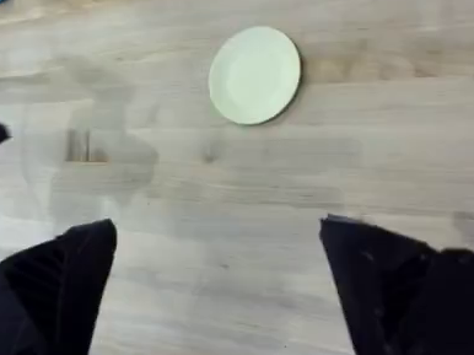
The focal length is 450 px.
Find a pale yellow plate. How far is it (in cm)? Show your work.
Location: (254, 70)
Edges: (254, 27), (254, 123)
Size in pixels = 123 - 27 = 96 px
True size ≈ 11.4 cm
Distance from the camera = focal length * true size / size in pixels = 450 * 11.4 / 96 = 53.4 cm
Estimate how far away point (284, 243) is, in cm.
49.8
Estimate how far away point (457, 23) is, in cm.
43.2
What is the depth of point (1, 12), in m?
0.76
